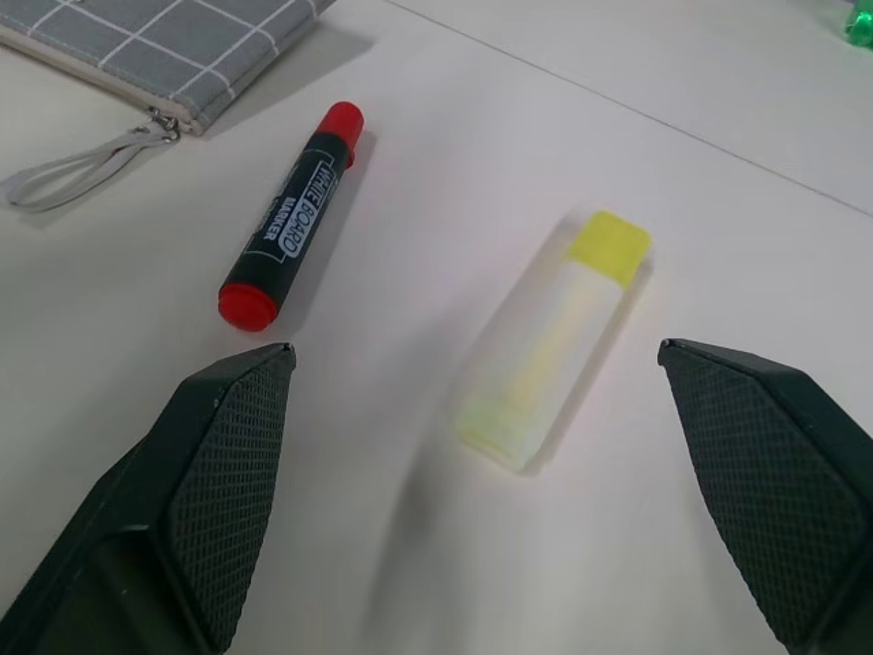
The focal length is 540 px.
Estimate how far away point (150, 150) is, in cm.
21.1
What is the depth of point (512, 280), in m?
0.200
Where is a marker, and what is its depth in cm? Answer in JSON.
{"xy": [262, 276], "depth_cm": 16.0}
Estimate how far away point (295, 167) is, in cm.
19.1
